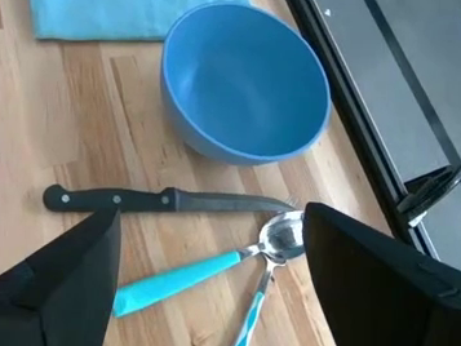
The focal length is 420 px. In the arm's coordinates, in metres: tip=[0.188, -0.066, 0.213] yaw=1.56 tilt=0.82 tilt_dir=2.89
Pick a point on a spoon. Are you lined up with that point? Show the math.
Spoon: at (196, 275)
Spot straight below the gripper: (110, 300)
Offset right in the picture ~ 0.065 m
Offset up in the picture ~ 0.019 m
Picture right, in the arm's axes = (cos(yaw), sin(yaw)) = (cos(1.56), sin(1.56)) = (0.011, 1.000)
Picture up, in the arm's axes = (-sin(yaw), cos(yaw)) = (-1.000, 0.011)
Move = offset right * picture right + offset up * picture up = 0.065 * (0.011, 1.000) + 0.019 * (-1.000, 0.011) = (-0.018, 0.065) m
New position = tip + move = (0.188, -0.066) + (-0.018, 0.065) = (0.170, -0.001) m
Length of the move = sqrt((-0.018)**2 + 0.065**2) = 0.067 m
Lined up (within 0.02 m)? 0.067 >= 0.02, so no
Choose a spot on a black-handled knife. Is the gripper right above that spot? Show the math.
Black-handled knife: at (164, 199)
Spot straight below the gripper: (110, 300)
Offset right in the picture ~ 0.037 m
Offset up in the picture ~ 0.077 m
Picture right, in the arm's axes = (cos(yaw), sin(yaw)) = (cos(1.56), sin(1.56)) = (0.011, 1.000)
Picture up, in the arm's axes = (-sin(yaw), cos(yaw)) = (-1.000, 0.011)
Move = offset right * picture right + offset up * picture up = 0.037 * (0.011, 1.000) + 0.077 * (-1.000, 0.011) = (-0.077, 0.038) m
New position = tip + move = (0.188, -0.066) + (-0.077, 0.038) = (0.111, -0.028) m
Length of the move = sqrt((-0.077)**2 + 0.038**2) = 0.086 m
Lined up (within 0.02 m)? 0.086 >= 0.02, so no
